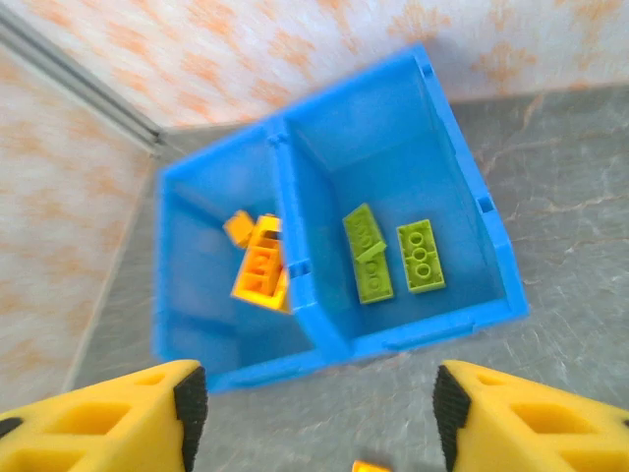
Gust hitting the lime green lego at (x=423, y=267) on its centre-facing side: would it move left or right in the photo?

right

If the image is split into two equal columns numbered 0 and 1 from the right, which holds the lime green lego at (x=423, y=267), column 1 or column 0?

column 0

